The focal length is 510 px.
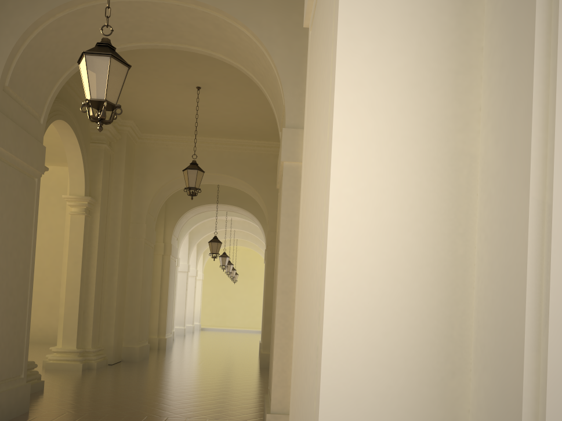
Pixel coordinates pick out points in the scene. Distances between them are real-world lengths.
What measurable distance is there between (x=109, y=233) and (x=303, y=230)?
38.9 ft

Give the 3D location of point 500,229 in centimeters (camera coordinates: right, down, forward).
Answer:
(73, 6, 170)

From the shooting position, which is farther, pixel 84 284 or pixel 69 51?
pixel 84 284

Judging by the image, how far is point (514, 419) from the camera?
4.78 ft

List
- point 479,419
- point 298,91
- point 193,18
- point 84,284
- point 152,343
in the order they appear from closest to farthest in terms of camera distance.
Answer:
point 479,419 < point 298,91 < point 193,18 < point 84,284 < point 152,343

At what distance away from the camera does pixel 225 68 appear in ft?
36.1

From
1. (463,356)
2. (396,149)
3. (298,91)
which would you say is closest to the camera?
(463,356)

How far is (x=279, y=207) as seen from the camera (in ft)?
23.7

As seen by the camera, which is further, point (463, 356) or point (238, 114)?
point (238, 114)

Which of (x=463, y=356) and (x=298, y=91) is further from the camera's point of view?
(x=298, y=91)

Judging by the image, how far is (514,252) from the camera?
159 cm

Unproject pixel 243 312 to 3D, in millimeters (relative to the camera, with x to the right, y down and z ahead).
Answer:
(-3066, 8294, 40547)

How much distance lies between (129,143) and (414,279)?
13784mm

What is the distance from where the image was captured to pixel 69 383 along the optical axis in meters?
9.79

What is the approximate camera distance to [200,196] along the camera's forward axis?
64.6 ft

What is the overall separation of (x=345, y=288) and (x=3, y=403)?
21.3ft

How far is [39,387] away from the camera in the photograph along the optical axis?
8.87 m

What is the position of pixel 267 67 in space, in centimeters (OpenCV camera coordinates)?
(-18, -191, 727)

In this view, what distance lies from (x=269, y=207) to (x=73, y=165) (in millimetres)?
5421

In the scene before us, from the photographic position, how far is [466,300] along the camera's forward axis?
6.03 ft

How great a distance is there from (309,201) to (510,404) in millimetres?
1455

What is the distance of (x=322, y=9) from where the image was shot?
266 cm

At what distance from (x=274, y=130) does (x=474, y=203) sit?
12640 mm
